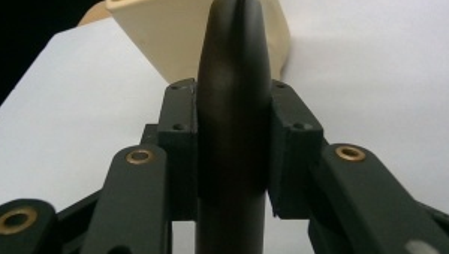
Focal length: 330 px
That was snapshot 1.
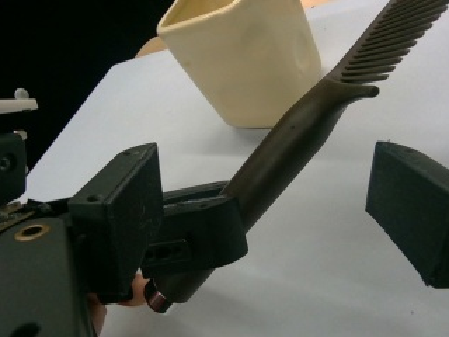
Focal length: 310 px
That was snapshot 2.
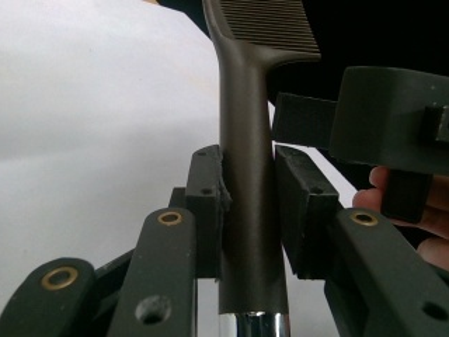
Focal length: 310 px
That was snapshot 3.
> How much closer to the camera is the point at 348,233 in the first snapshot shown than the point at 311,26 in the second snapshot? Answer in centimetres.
26.6 cm.
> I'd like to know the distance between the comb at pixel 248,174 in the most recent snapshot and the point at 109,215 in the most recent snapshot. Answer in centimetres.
10.2 cm.
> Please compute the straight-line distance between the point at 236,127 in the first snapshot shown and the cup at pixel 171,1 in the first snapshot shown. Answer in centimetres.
11.2 cm.
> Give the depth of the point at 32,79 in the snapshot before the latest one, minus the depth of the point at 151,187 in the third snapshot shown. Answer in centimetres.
86.4 cm.
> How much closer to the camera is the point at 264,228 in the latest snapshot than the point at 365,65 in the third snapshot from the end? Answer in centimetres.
13.8 cm.
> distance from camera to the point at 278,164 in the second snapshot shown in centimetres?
10.7 cm.
